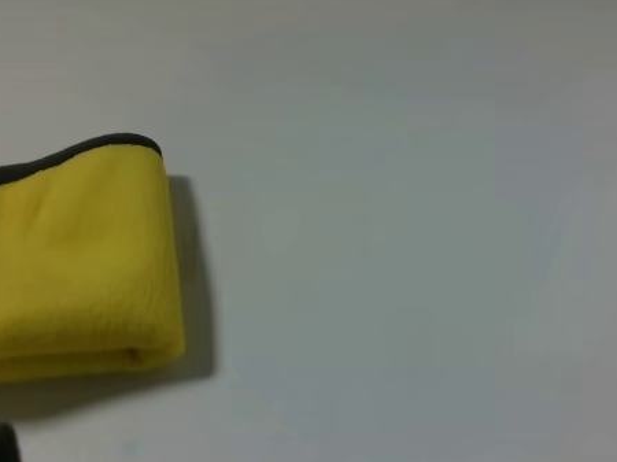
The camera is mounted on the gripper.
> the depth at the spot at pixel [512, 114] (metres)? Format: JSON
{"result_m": 0.579}
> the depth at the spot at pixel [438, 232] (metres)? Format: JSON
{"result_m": 0.507}
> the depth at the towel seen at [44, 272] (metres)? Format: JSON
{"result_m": 0.447}
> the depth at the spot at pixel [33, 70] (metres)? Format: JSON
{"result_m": 0.634}
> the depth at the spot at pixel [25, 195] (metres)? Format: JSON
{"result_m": 0.494}
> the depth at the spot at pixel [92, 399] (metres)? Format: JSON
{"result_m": 0.437}
